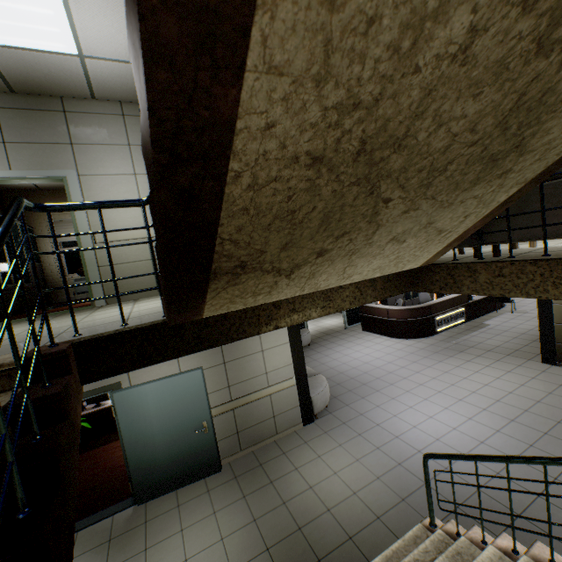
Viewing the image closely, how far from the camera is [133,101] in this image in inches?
186

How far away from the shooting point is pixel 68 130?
14.4 ft

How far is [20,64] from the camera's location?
3609 mm

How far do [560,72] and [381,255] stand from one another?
1326mm

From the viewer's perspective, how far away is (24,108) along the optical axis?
13.7 feet

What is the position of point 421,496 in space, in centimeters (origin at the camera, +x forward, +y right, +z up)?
(417, 209, -320)

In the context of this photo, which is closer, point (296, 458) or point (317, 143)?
point (317, 143)

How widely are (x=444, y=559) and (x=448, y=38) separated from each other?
4.28 m

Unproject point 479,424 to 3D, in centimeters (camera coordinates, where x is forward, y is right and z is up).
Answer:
(547, 387, -279)

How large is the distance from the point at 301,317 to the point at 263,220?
4.99 ft

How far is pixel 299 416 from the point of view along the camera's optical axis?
20.6 feet

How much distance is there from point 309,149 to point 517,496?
559cm

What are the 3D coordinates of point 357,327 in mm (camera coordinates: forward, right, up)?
(12898, 3527, -2156)

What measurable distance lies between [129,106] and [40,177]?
5.99ft

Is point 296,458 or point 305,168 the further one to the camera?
point 296,458

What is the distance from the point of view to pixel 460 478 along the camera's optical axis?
4375 millimetres

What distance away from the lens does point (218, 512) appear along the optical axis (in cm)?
446

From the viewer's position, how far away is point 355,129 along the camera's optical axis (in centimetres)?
100

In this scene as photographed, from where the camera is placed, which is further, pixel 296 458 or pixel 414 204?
pixel 296 458

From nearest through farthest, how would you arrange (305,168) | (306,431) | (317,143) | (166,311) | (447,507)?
(317,143)
(305,168)
(166,311)
(447,507)
(306,431)

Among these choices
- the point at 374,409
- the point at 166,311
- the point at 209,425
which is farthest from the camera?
the point at 374,409

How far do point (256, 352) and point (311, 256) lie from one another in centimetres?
440

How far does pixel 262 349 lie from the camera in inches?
231
